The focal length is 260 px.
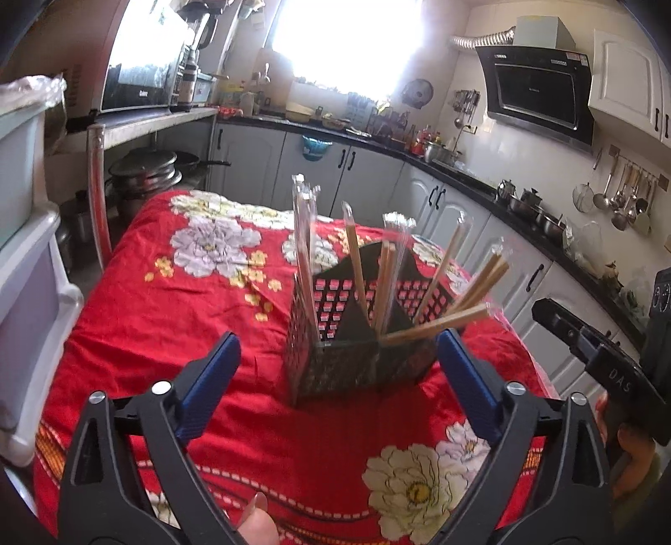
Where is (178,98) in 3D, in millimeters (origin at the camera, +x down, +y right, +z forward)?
(-529, -489, 566)

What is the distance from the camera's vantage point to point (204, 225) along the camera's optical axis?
1.441 feet

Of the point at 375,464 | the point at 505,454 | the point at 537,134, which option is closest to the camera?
the point at 505,454

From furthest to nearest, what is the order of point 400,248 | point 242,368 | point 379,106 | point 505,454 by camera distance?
point 379,106 > point 242,368 > point 400,248 > point 505,454

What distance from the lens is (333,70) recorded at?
1.633 meters

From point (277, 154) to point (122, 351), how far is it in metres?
1.425

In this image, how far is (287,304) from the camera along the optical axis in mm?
360

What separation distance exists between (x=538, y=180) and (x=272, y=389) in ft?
5.721

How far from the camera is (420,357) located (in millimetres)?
264

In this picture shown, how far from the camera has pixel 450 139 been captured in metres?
1.782

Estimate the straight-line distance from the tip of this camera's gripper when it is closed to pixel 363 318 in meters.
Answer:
0.115

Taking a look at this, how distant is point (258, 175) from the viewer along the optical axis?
144.9cm

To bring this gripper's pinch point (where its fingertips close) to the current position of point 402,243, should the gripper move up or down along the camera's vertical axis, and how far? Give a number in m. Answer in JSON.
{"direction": "up", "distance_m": 0.051}

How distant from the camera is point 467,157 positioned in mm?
1724

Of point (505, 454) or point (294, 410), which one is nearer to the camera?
point (505, 454)

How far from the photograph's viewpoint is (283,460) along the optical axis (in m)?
0.187

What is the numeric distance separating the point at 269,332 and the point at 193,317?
102mm

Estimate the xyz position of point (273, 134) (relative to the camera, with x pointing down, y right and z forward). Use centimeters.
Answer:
(-76.7, -35.4, 132.2)

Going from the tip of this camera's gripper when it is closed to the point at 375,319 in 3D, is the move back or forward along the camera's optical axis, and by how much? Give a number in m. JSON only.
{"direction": "forward", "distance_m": 0.086}

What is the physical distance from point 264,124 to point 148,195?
3.088 feet

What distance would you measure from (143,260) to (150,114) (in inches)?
15.58

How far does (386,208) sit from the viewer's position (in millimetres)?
1826

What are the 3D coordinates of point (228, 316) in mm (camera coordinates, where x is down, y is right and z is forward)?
(63, -138, 313)

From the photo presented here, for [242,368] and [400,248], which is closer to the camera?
[400,248]

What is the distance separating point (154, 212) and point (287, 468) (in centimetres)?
49.3

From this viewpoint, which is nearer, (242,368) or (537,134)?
(242,368)

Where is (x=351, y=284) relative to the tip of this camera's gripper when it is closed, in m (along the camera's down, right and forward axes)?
(-0.017, 0.017, 0.133)
